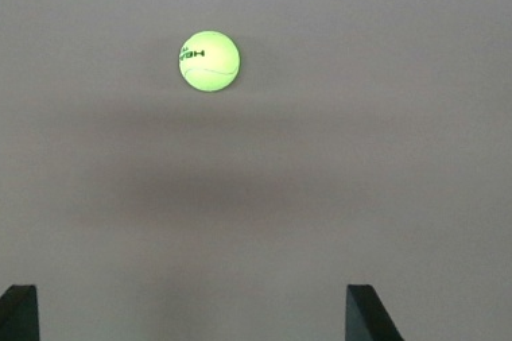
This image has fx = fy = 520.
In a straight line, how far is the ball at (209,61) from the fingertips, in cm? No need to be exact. 40 cm
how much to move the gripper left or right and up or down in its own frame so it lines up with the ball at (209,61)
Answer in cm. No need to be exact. left by 1 cm, then up by 6 cm
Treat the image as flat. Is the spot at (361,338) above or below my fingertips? below
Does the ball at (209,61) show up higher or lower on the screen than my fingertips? higher
